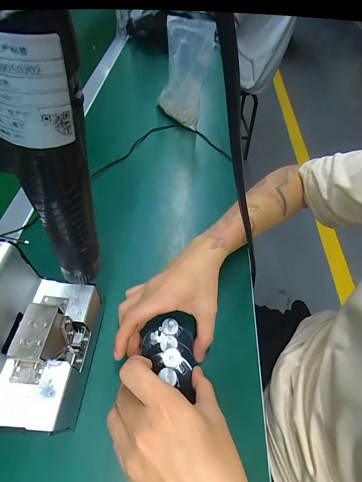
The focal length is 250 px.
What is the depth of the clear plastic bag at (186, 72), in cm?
55.0
